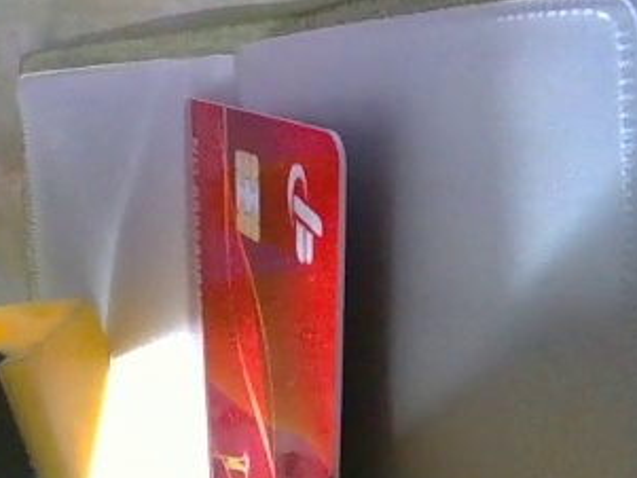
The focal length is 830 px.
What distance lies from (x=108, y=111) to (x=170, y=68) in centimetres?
2.3

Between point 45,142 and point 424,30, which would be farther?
point 45,142

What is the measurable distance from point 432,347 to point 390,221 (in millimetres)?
15

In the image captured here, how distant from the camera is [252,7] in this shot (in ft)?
0.398

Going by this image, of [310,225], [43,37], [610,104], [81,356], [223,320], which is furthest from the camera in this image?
[43,37]

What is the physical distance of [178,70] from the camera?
0.423 feet

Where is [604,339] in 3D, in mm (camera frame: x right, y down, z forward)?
(27, 9, 77)

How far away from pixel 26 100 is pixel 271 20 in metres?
0.078

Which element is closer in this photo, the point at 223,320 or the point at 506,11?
the point at 506,11

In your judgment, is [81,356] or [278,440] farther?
[81,356]

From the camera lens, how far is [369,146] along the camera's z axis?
9.4cm

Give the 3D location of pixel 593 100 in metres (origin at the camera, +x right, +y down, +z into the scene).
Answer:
(0.024, -0.012, 0.072)

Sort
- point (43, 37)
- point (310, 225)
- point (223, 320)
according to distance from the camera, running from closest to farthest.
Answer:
point (310, 225), point (223, 320), point (43, 37)

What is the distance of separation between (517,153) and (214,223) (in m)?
0.050

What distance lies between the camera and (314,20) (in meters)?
0.113

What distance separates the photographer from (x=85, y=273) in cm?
16.4

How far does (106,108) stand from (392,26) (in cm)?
7.6

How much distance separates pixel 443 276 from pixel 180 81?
60mm

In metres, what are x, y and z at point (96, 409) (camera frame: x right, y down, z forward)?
(-0.040, 0.031, 0.149)

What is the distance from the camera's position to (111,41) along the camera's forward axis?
0.491 feet

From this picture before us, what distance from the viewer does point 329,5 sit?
110 mm

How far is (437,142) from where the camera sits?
8.6cm

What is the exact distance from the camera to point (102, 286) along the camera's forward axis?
15.9 centimetres
